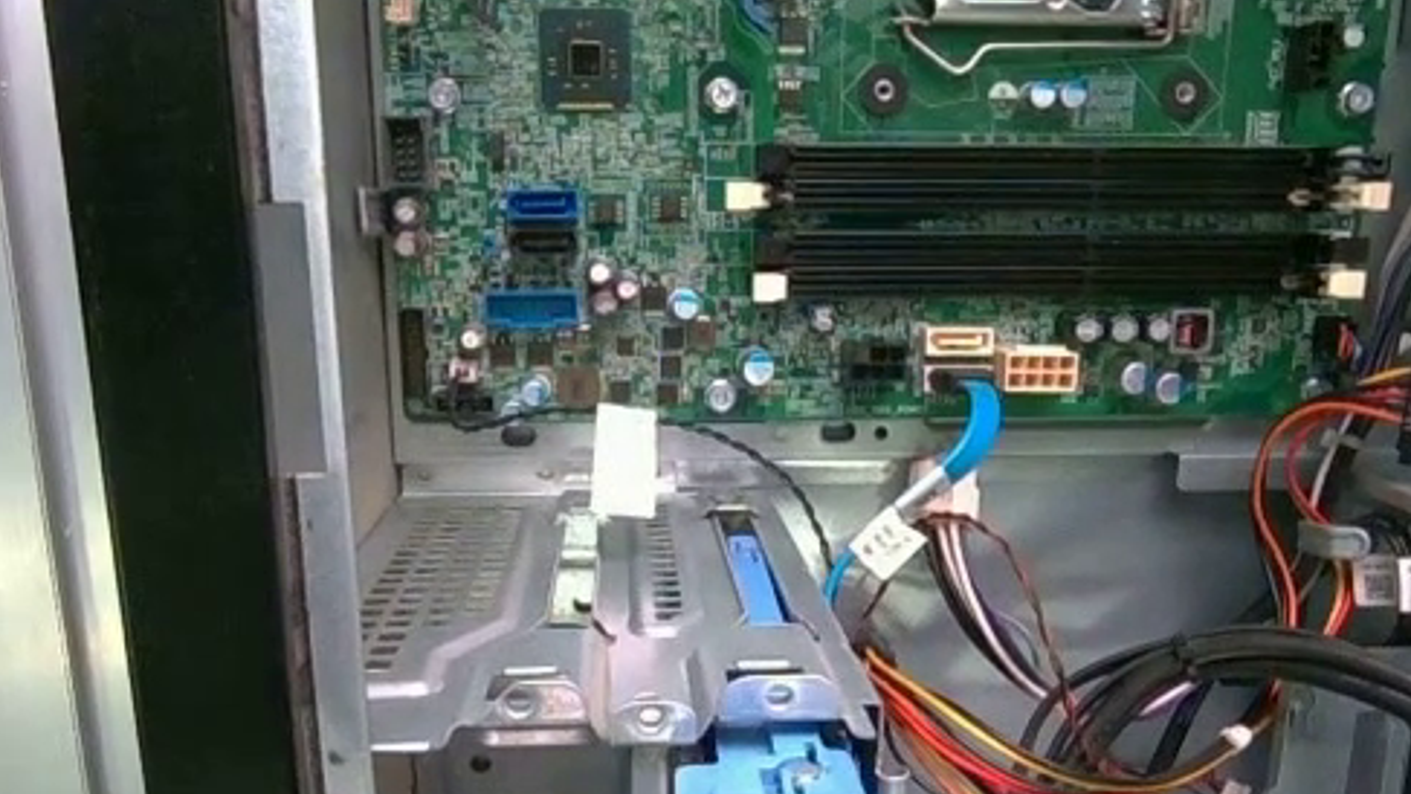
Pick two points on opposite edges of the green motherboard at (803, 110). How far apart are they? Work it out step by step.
True span ~ 24.1 cm
Edges: (380, 110), (1371, 110)
Apparent span = 1371 - 380 = 991 px
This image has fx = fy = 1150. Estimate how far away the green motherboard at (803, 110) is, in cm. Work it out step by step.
Depth = focal length * true span / apparent span = 1150 * 24.1 / 991 = 28.0 cm
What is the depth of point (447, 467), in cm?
29.9
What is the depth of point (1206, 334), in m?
0.288
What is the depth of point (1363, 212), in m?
0.291
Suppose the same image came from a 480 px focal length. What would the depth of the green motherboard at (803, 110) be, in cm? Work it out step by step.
Depth = focal length * true span / apparent span = 480 * 24.1 / 991 = 11.7 cm
